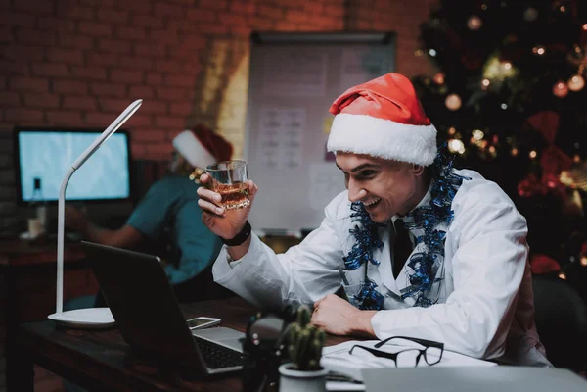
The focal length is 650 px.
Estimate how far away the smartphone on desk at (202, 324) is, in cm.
150.4
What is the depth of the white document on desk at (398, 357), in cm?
124.8
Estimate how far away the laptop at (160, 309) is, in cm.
117.2
